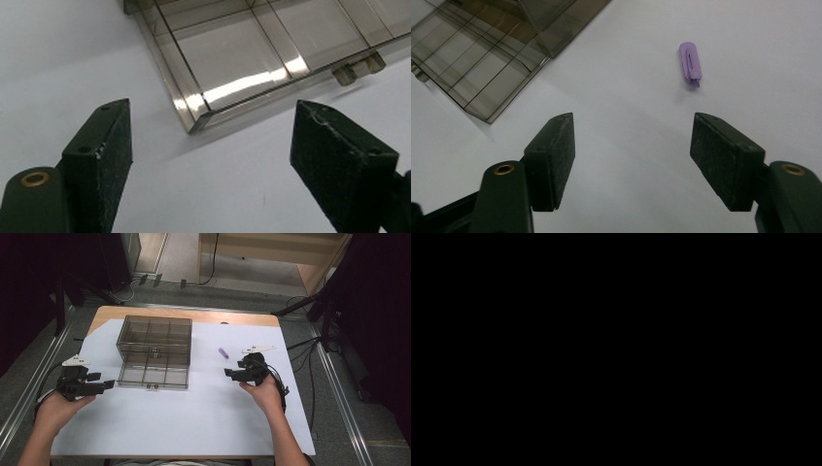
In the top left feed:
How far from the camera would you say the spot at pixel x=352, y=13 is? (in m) 0.234
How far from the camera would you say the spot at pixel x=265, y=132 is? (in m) 0.182
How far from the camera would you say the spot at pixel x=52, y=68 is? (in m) 0.167
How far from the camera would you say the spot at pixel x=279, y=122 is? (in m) 0.187
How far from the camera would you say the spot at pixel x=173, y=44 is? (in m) 0.159
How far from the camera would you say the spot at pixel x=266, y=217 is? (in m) 0.164
